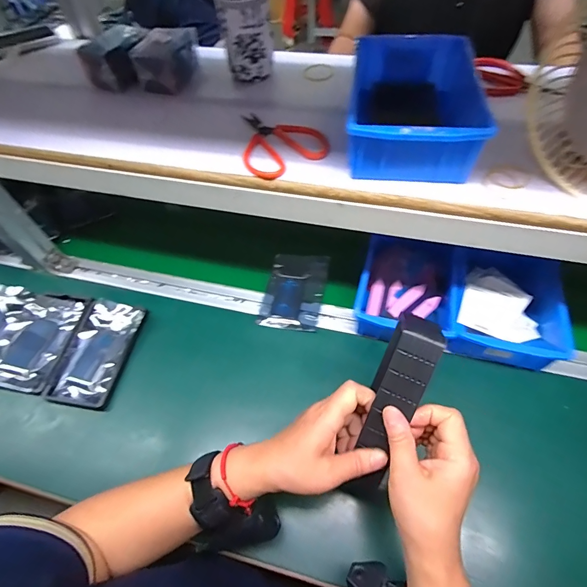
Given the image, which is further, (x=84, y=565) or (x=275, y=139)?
(x=275, y=139)

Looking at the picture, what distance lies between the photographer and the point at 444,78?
1.441 ft

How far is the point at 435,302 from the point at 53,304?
1.951ft

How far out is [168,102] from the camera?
20.57 inches

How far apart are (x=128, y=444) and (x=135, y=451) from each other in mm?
12

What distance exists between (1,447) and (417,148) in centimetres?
60.9

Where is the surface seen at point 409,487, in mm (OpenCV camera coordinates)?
(94, 157, 291)

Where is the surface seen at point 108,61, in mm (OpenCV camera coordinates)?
(-243, -305, 473)

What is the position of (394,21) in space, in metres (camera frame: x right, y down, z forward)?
(0.232, -0.626, 0.829)

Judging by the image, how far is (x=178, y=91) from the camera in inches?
20.19

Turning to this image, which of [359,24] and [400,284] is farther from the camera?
[359,24]

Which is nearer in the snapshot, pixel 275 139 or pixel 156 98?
pixel 275 139

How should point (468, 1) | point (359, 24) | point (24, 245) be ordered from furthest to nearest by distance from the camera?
point (359, 24)
point (468, 1)
point (24, 245)

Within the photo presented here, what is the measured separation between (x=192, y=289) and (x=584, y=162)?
533mm

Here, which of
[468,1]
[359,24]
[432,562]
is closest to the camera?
[432,562]

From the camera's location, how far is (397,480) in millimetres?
298

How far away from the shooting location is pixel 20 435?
0.473 m

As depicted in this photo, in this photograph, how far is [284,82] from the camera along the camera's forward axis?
51.4cm

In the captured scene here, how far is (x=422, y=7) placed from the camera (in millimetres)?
789

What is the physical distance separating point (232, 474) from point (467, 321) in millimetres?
341

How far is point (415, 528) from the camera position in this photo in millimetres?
280

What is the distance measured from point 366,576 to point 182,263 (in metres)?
0.721

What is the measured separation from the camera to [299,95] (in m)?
0.520
